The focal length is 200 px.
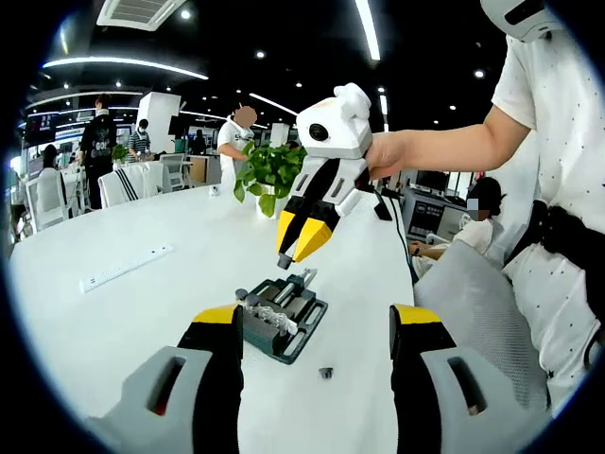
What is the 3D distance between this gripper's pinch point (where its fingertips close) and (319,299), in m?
0.26

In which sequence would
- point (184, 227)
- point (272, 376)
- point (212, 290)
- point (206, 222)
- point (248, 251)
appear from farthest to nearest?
point (206, 222) → point (184, 227) → point (248, 251) → point (212, 290) → point (272, 376)

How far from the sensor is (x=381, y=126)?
502.0 cm

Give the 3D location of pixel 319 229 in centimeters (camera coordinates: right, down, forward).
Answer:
(0.8, 0.8, 19.7)

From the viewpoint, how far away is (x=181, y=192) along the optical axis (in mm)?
951

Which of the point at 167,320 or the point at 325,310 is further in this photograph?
the point at 325,310

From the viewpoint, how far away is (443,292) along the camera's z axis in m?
0.31

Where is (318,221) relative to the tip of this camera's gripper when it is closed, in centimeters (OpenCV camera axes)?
(0.3, -5.8, 8.5)

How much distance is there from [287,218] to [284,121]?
6.01 meters

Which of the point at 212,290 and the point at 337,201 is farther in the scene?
the point at 212,290

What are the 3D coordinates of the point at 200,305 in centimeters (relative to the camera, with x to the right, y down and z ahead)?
(-19.3, 14.6, 28.4)

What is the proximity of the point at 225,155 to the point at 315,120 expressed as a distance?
1484 mm

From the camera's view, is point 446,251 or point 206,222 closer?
point 446,251

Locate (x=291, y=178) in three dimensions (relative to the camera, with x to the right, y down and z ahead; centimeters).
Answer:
(-7.0, -15.1, 68.4)

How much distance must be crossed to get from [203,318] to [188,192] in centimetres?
111.5

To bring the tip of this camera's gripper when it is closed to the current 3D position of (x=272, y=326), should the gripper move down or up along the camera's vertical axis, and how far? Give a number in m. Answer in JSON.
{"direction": "down", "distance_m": 0.079}

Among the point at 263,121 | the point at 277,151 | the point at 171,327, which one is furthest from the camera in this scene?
the point at 263,121

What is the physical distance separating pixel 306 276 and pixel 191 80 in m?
5.34

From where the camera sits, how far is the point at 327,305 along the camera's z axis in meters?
0.34

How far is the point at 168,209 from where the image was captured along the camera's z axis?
2.221 feet

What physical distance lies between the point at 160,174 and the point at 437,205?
9.416 feet

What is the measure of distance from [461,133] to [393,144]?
0.12m

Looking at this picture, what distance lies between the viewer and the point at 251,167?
0.69m

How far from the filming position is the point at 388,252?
2.017ft

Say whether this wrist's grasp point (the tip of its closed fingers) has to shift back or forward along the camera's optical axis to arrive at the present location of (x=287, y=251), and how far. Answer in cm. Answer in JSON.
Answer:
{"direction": "forward", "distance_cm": 9.7}

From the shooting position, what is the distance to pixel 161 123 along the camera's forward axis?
11.696 feet

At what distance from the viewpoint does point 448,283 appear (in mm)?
312
